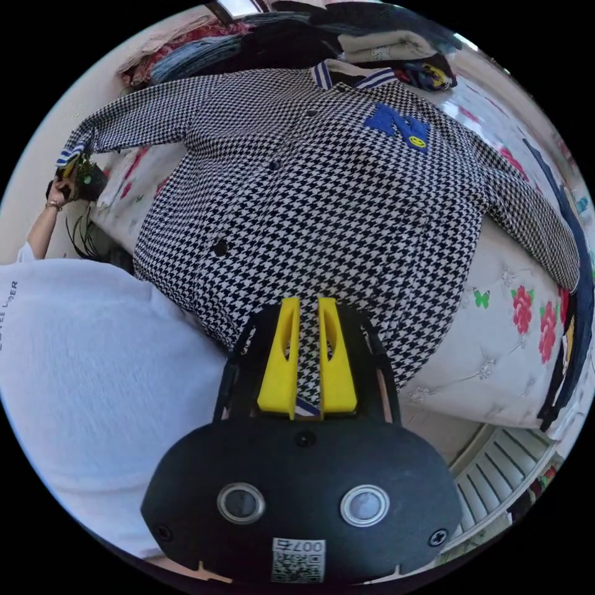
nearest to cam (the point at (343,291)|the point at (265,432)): the point at (265,432)
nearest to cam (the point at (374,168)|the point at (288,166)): the point at (374,168)
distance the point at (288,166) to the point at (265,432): 267mm
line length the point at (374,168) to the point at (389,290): 153mm
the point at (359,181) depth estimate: 172mm
